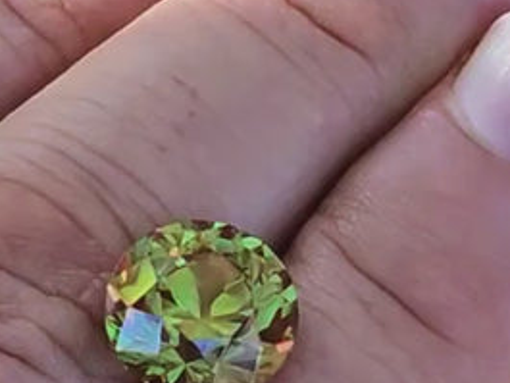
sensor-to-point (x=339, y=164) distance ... 8.7in
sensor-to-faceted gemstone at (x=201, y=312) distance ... 8.2in
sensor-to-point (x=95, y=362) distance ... 8.4in
